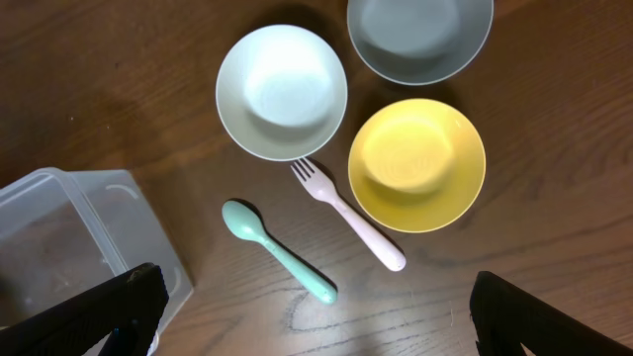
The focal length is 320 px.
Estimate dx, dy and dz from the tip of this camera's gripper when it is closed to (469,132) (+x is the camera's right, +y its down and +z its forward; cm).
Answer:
(13.7, -7.4, 18.6)

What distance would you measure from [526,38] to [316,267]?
0.309 metres

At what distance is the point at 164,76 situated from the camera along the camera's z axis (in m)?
0.343

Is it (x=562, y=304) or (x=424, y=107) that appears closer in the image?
(x=424, y=107)

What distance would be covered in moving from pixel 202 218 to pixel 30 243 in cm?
22.1

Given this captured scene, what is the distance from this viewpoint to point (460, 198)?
29.6cm

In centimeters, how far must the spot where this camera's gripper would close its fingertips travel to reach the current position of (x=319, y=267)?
26.5

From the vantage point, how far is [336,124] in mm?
287

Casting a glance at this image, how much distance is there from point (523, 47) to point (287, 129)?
0.790 ft

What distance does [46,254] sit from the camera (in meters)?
0.383

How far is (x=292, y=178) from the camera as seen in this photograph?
0.342 metres

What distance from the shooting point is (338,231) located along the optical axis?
344 mm

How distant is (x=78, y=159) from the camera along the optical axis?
1.199 feet

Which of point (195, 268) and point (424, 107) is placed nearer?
point (424, 107)

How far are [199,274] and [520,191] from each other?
356mm

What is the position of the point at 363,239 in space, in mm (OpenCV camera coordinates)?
(53, 66, 338)

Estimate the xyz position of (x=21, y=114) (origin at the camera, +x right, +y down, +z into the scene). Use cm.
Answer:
(-33.6, -7.2, 36.6)

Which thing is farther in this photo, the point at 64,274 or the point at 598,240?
the point at 64,274

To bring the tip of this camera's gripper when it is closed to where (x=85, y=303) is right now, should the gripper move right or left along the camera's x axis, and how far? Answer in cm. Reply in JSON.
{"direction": "left", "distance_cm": 5.0}

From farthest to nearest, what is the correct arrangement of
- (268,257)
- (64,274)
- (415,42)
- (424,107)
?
(64,274) → (268,257) → (415,42) → (424,107)

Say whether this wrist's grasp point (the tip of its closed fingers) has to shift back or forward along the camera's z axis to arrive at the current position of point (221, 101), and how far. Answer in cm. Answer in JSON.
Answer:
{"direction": "forward", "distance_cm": 20.1}

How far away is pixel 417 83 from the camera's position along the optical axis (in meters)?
0.283

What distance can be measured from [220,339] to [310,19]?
370mm

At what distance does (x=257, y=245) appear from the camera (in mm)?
356

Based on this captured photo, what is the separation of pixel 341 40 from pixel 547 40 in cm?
19.4

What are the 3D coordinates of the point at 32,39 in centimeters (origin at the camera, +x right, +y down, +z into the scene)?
(-31.2, -15.3, 35.3)

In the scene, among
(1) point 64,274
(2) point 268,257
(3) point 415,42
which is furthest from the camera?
(1) point 64,274
